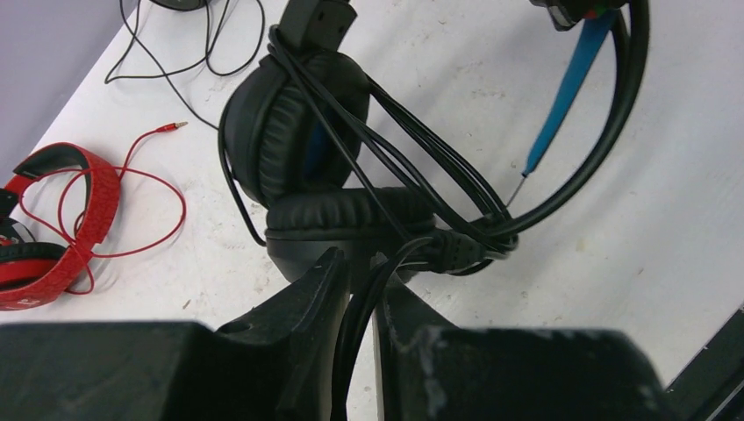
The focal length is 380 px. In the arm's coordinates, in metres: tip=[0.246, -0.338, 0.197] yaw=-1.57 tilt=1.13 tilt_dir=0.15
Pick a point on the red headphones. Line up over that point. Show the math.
Red headphones: pixel (42, 267)
Where the gripper would land: (432, 282)
Error right in the image ≈ -0.408 m
Error up in the image ≈ 0.016 m
Image right, in the arm's axes = (cos(yaw), sin(yaw)) = (cos(-1.57), sin(-1.57)) = (0.001, -1.000)
Image up, in the arm's axes = (-sin(yaw), cos(yaw)) = (1.000, 0.001)
Move = error right × image right + error up × image up = -0.408 × (0.001, -1.000) + 0.016 × (1.000, 0.001) = (0.016, 0.408) m
Target = tip + move = (0.246, -0.338) + (0.016, 0.408) = (0.262, 0.070) m
Length of the move = √(0.016² + 0.408²) = 0.408 m
Lined up before moving (within 0.02 m)? 0.408 ≥ 0.02, so no
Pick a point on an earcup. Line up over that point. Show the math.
Earcup: pixel (288, 161)
Where the gripper would land: (432, 282)
Error right in the image ≈ -0.049 m
Error up in the image ≈ 0.055 m
Image right, in the arm's axes = (cos(yaw), sin(yaw)) = (cos(-1.57), sin(-1.57)) = (0.001, -1.000)
Image up, in the arm's axes = (-sin(yaw), cos(yaw)) = (1.000, 0.001)
Move = error right × image right + error up × image up = -0.049 × (0.001, -1.000) + 0.055 × (1.000, 0.001) = (0.055, 0.049) m
Target = tip + move = (0.246, -0.338) + (0.055, 0.049) = (0.301, -0.289) m
Length of the move = √(0.055² + 0.049²) = 0.074 m
Lined up before moving (within 0.02 m)? 0.074 ≥ 0.02, so no
